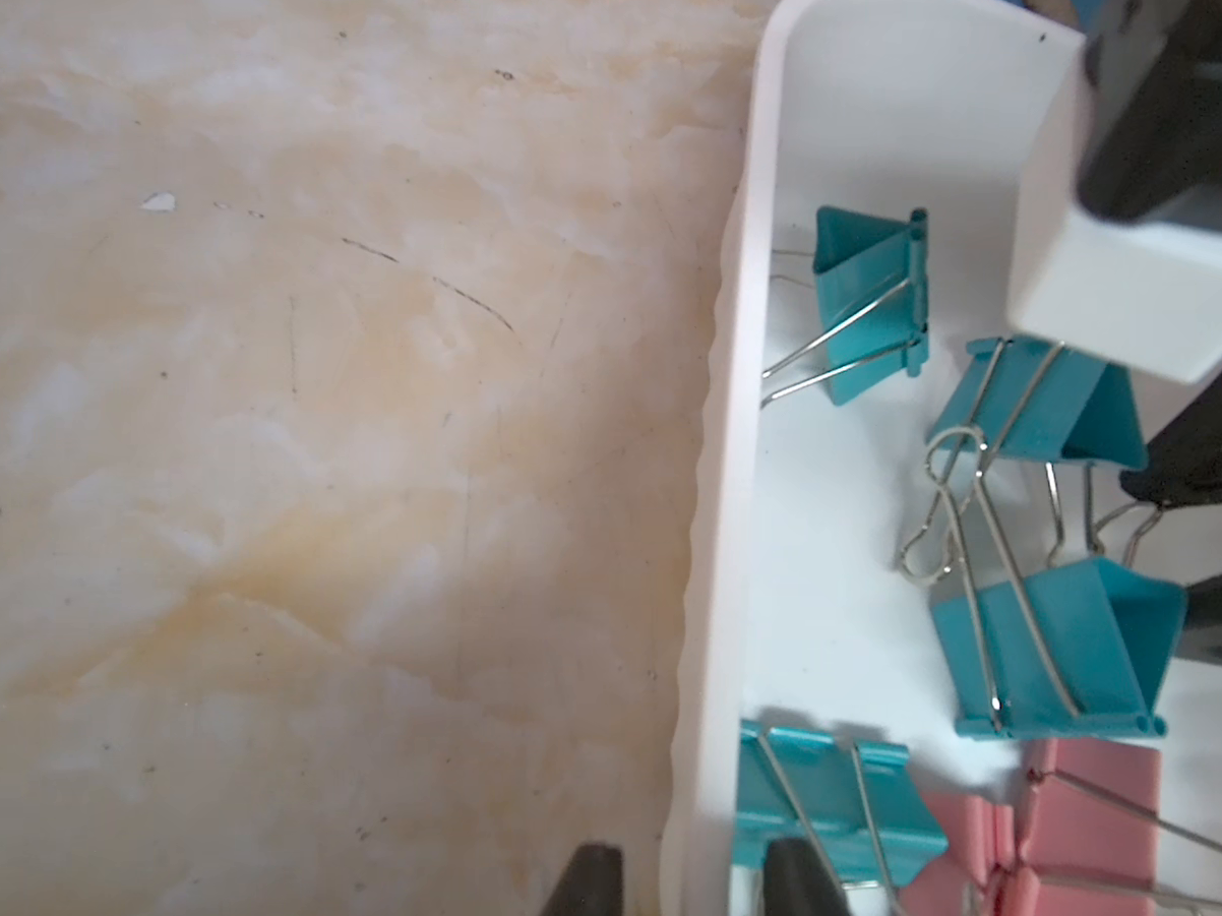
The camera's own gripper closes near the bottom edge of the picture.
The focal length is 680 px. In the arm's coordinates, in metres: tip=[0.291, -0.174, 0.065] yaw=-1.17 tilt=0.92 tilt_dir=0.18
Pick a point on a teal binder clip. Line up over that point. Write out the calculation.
Teal binder clip: pixel (873, 300)
Spot straight below the gripper: (678, 880)
Gap right in the picture ≈ 0.052 m
Gap up in the picture ≈ 0.114 m
Picture right, in the arm's axes = (cos(yaw), sin(yaw)) = (cos(-1.17), sin(-1.17)) = (0.390, -0.921)
Picture up, in the arm's axes = (-sin(yaw), cos(yaw)) = (0.921, 0.390)
Move = gap right · picture right + gap up · picture up = 0.052 · (0.390, -0.921) + 0.114 · (0.921, 0.390) = (0.125, -0.003) m
Target = tip + move = (0.291, -0.174) + (0.125, -0.003) = (0.416, -0.177) m
Distance to move = √(0.125² + (-0.003)²) = 0.125 m
Lined up before the move (within 0.02 m)? 0.125 ≥ 0.02, so no
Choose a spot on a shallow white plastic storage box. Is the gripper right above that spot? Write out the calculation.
Shallow white plastic storage box: pixel (908, 75)
Spot straight below the gripper: (678, 880)
Gap right in the picture ≈ 0.066 m
Gap up in the picture ≈ 0.183 m
Picture right, in the arm's axes = (cos(yaw), sin(yaw)) = (cos(-1.17), sin(-1.17)) = (0.390, -0.921)
Picture up, in the arm's axes = (-sin(yaw), cos(yaw)) = (0.921, 0.390)
Move = gap right · picture right + gap up · picture up = 0.066 · (0.390, -0.921) + 0.183 · (0.921, 0.390) = (0.194, 0.011) m
Target = tip + move = (0.291, -0.174) + (0.194, 0.011) = (0.485, -0.163) m
Distance to move = √(0.194² + 0.011²) = 0.194 m
Lined up (within 0.02 m)? 0.194 ≥ 0.02, so no
